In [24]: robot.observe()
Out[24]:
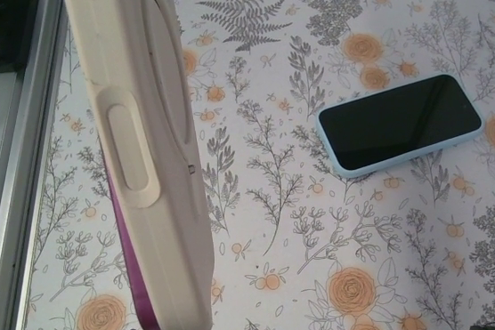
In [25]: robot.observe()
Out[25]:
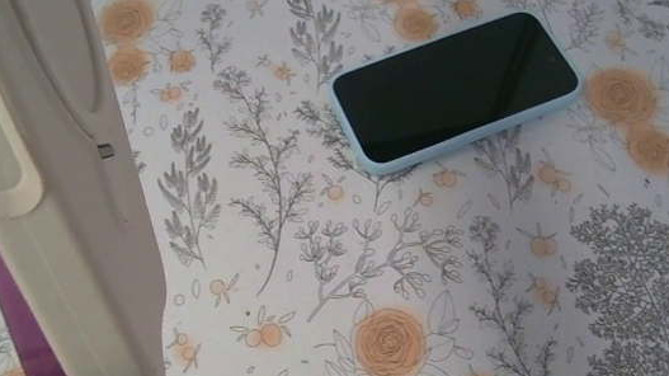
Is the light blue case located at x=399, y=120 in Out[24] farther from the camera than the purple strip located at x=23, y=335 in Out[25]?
yes
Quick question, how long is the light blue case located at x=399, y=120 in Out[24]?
0.152 m
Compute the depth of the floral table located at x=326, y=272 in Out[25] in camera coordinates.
0.315 m
